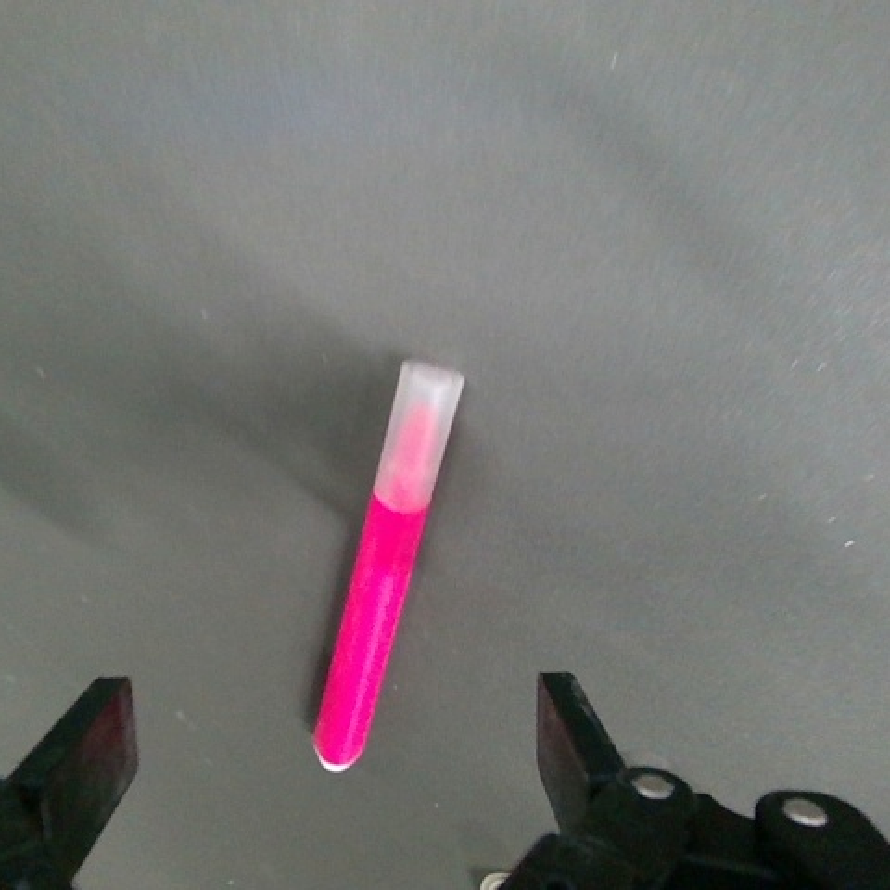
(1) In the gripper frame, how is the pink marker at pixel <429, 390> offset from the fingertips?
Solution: Right by 0.021 m, up by 0.076 m and forward by 0.020 m.
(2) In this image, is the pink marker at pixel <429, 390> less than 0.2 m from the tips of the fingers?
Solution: Yes.
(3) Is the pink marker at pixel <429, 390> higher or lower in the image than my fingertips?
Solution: Higher.
